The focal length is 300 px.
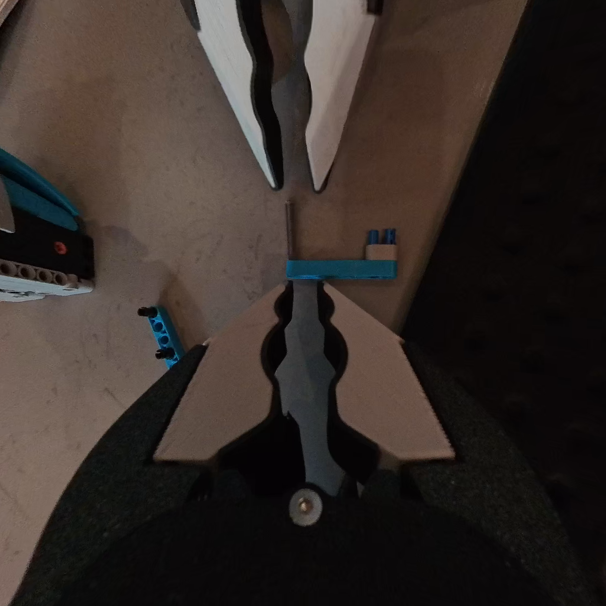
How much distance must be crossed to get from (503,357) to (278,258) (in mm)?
114

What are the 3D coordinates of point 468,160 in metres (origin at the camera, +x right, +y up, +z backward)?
(0.081, 0.069, -0.146)

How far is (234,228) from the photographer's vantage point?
0.554ft

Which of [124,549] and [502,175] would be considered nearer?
[124,549]

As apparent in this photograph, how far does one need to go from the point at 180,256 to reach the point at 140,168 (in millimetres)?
61

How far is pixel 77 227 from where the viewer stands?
17.3 centimetres

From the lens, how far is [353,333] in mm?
99

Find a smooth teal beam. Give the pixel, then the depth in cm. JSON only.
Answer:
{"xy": [341, 269], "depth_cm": 14.8}

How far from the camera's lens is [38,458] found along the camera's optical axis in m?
0.17

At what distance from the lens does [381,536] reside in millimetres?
46

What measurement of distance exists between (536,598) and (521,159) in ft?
0.49

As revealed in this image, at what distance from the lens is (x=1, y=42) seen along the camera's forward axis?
0.21 meters

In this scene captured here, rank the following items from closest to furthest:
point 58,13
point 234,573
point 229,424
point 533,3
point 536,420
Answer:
point 234,573 < point 229,424 < point 536,420 < point 533,3 < point 58,13

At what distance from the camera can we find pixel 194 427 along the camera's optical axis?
0.225 ft

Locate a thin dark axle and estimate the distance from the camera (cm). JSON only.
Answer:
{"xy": [289, 233], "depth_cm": 15.8}

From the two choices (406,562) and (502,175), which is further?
(502,175)

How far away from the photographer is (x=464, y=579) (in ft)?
0.14

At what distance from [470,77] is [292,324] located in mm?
156

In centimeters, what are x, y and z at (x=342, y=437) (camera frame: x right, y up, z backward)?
(1.0, -3.3, -7.1)
